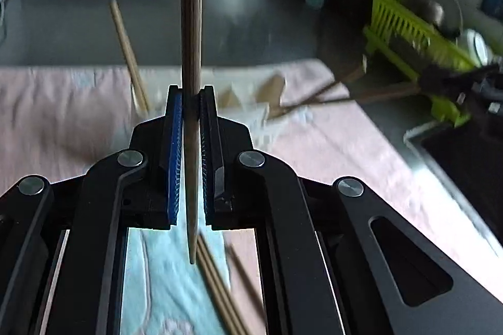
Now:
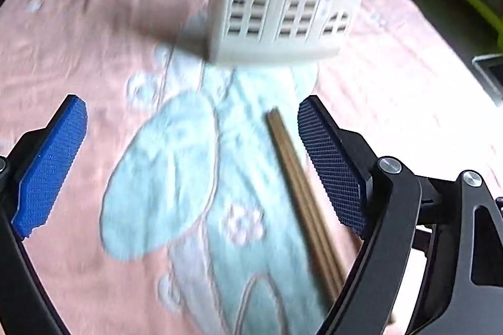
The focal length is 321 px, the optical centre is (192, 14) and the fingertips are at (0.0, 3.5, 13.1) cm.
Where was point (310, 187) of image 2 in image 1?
[233, 301]
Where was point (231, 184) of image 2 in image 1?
[163, 303]
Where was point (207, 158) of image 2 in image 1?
[140, 282]
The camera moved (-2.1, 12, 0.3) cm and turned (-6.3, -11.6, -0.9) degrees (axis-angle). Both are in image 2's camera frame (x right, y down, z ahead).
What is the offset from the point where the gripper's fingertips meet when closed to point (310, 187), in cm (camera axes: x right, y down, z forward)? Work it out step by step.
In image 1: (233, 301)
Lens distortion: too large to triangulate
Depth ≈ 25.6 cm
Right of the camera ≈ 11.1 cm
Down from the camera ≈ 16.3 cm
Offset = (right, down, depth) - fingertips = (11.1, 16.3, 25.6) - (0.0, 3.5, 13.1) = (11.1, 12.8, 12.5) cm
Would closing now pinch that exact spot? no
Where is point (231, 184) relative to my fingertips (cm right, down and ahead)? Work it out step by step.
In image 1: (163, 303)
Lens distortion: too large to triangulate
Depth ≈ 26.2 cm
Right of the camera ≈ 3.5 cm
Down from the camera ≈ 15.6 cm
Offset = (right, down, depth) - fingertips = (3.5, 15.6, 26.2) - (0.0, 3.5, 13.1) = (3.5, 12.1, 13.1) cm
Would closing now pinch that exact spot? no
